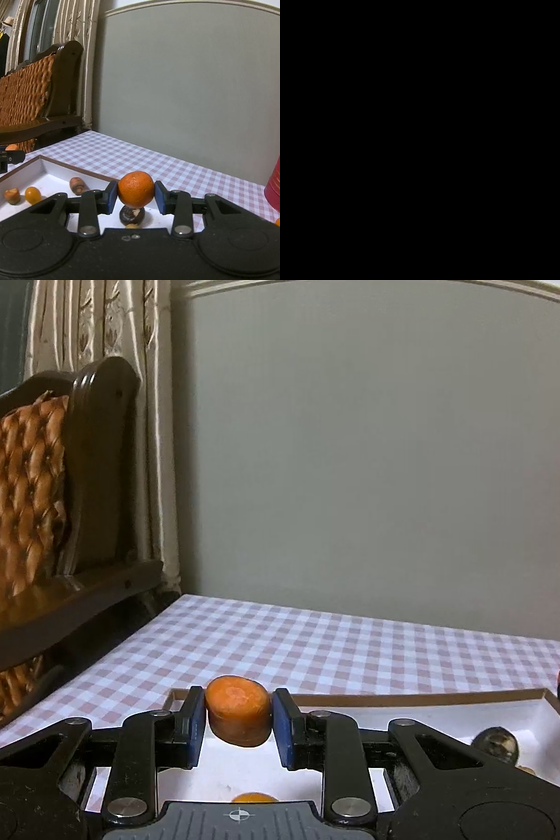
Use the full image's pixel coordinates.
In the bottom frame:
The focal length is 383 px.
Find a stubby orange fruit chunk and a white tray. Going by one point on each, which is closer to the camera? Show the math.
Stubby orange fruit chunk: at (238, 716), depth ~ 13.5 cm
White tray: at (444, 714), depth ~ 26.2 cm
Comparison: 13.5 < 26.2
Closer to the camera: stubby orange fruit chunk
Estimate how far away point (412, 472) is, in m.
0.480
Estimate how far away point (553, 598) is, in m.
0.438
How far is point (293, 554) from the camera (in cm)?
59.1
